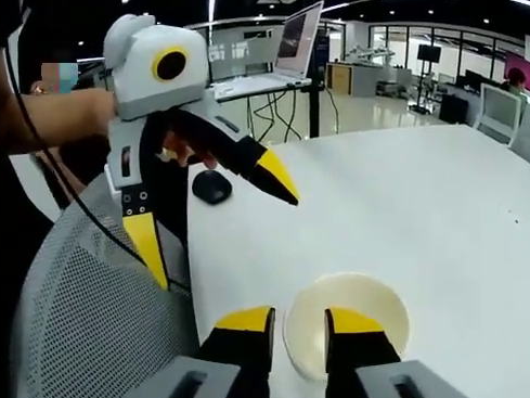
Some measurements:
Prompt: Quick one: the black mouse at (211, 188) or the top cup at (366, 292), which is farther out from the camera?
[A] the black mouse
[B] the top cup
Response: A

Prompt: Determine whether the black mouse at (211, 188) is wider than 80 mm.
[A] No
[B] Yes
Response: A

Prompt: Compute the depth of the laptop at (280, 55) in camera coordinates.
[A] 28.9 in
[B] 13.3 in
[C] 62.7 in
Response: A

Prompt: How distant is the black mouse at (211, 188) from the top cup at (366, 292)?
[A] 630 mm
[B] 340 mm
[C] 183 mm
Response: B

